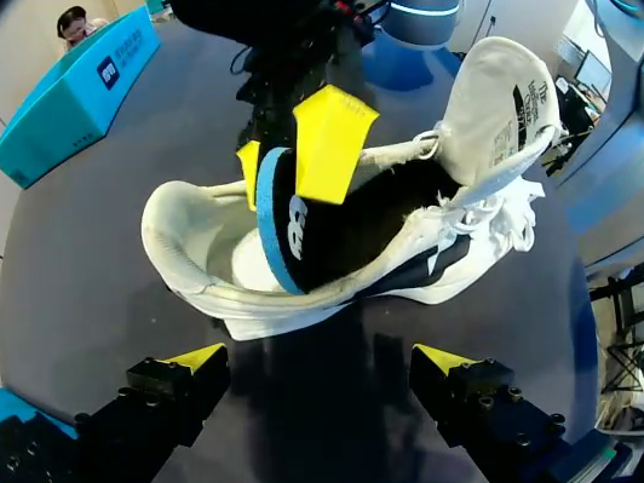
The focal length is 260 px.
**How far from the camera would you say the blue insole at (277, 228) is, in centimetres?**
It's 9.6 centimetres away.

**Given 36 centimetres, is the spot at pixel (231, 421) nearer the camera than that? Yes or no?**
yes

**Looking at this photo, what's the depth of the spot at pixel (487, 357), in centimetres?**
The camera is 17.1 centimetres from the spot at pixel (487, 357).

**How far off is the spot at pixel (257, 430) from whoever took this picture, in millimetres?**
About 149 millimetres.

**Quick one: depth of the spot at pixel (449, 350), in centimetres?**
Close to 17.5 centimetres.

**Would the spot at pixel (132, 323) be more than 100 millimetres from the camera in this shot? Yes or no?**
yes

